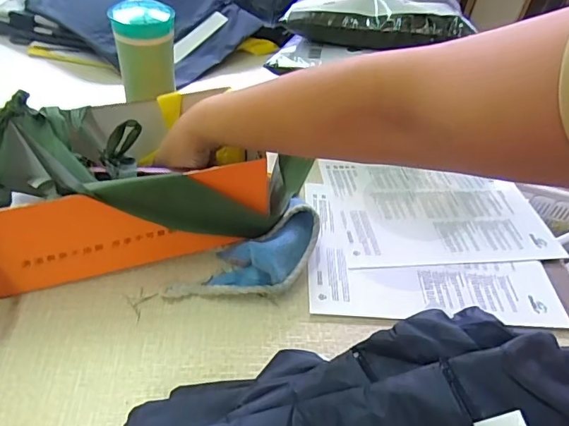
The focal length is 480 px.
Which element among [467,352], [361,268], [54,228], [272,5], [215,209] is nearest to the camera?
[467,352]

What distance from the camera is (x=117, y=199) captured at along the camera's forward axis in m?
0.436

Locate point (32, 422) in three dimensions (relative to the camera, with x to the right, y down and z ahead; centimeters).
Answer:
(-21.2, 17.7, 40.1)

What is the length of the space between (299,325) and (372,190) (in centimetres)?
24.8

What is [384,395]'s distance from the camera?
35.1 centimetres

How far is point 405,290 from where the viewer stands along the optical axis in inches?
21.10

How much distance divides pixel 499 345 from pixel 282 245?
23.1 centimetres

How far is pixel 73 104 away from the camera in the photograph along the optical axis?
0.819 m

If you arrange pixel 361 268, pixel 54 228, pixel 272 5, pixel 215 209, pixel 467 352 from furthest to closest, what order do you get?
1. pixel 272 5
2. pixel 361 268
3. pixel 215 209
4. pixel 54 228
5. pixel 467 352

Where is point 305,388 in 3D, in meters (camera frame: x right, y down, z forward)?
(0.016, 0.137, 0.373)

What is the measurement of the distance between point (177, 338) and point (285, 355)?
116 millimetres

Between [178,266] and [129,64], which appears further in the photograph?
[129,64]

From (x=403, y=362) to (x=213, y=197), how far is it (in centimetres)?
23.5

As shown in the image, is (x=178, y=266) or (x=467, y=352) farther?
(x=178, y=266)

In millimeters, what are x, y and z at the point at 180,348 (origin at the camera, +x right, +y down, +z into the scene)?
(-100, 130, 459)

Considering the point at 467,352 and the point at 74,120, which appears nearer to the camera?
the point at 467,352

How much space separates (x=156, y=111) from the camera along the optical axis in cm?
54.6

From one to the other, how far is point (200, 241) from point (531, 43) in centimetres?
36.0

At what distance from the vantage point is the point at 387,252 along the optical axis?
1.899 ft

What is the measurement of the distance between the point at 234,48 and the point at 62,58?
0.997 ft

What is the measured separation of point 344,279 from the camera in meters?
0.536

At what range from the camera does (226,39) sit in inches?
35.61

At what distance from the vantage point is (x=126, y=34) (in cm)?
56.4
